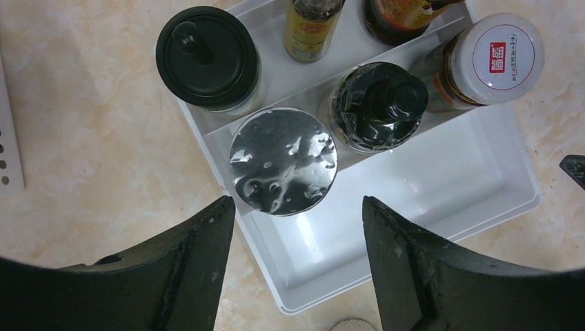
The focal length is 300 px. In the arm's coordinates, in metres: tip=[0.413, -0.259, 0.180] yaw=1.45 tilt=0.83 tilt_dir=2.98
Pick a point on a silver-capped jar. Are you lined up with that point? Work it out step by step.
Silver-capped jar: pixel (283, 160)
Spot straight below the gripper: (297, 203)
Gap right in the image: about -0.008 m
Gap up in the image: about 0.021 m
Image right, in the arm's axes = (cos(yaw), sin(yaw)) = (cos(1.45), sin(1.45)) = (0.121, 0.993)
Image up, in the arm's axes = (-sin(yaw), cos(yaw)) = (-0.993, 0.121)
Move = gap right * image right + gap up * image up = -0.008 * (0.121, 0.993) + 0.021 * (-0.993, 0.121) = (-0.022, -0.005) m
Goal = tip + move = (0.413, -0.259) + (-0.022, -0.005) = (0.391, -0.264) m
Distance to move = sqrt((-0.022)^2 + (-0.005)^2) = 0.023 m
Lined up (within 0.02 m)? 0.023 >= 0.02, so no
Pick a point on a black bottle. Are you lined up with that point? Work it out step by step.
Black bottle: pixel (383, 103)
Spot straight below the gripper: (297, 203)
Gap right in the image: about 0.049 m
Gap up in the image: about 0.053 m
Image right, in the arm's axes = (cos(yaw), sin(yaw)) = (cos(1.45), sin(1.45)) = (0.121, 0.993)
Image up, in the arm's axes = (-sin(yaw), cos(yaw)) = (-0.993, 0.121)
Move = gap right * image right + gap up * image up = 0.049 * (0.121, 0.993) + 0.053 * (-0.993, 0.121) = (-0.047, 0.055) m
Goal = tip + move = (0.413, -0.259) + (-0.047, 0.055) = (0.366, -0.204) m
Distance to move = sqrt((-0.047)^2 + 0.055^2) = 0.072 m
Lined up (within 0.02 m)? 0.072 >= 0.02, so no
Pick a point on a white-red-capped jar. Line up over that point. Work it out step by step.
White-red-capped jar: pixel (500, 58)
Spot straight below the gripper: (297, 203)
Gap right in the image: about 0.143 m
Gap up in the image: about 0.091 m
Image right, in the arm's axes = (cos(yaw), sin(yaw)) = (cos(1.45), sin(1.45)) = (0.121, 0.993)
Image up, in the arm's axes = (-sin(yaw), cos(yaw)) = (-0.993, 0.121)
Move = gap right * image right + gap up * image up = 0.143 * (0.121, 0.993) + 0.091 * (-0.993, 0.121) = (-0.073, 0.153) m
Goal = tip + move = (0.413, -0.259) + (-0.073, 0.153) = (0.340, -0.106) m
Distance to move = sqrt((-0.073)^2 + 0.153^2) = 0.170 m
Already lined up (within 0.02 m)? 0.170 >= 0.02, so no
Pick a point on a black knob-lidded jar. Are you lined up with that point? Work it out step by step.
Black knob-lidded jar: pixel (207, 56)
Spot straight below the gripper: (297, 203)
Gap right in the image: about -0.051 m
Gap up in the image: about 0.081 m
Image right, in the arm's axes = (cos(yaw), sin(yaw)) = (cos(1.45), sin(1.45)) = (0.121, 0.993)
Image up, in the arm's axes = (-sin(yaw), cos(yaw)) = (-0.993, 0.121)
Move = gap right * image right + gap up * image up = -0.051 * (0.121, 0.993) + 0.081 * (-0.993, 0.121) = (-0.087, -0.041) m
Goal = tip + move = (0.413, -0.259) + (-0.087, -0.041) = (0.326, -0.300) m
Distance to move = sqrt((-0.087)^2 + (-0.041)^2) = 0.096 m
Lined up (within 0.02 m)? 0.096 >= 0.02, so no
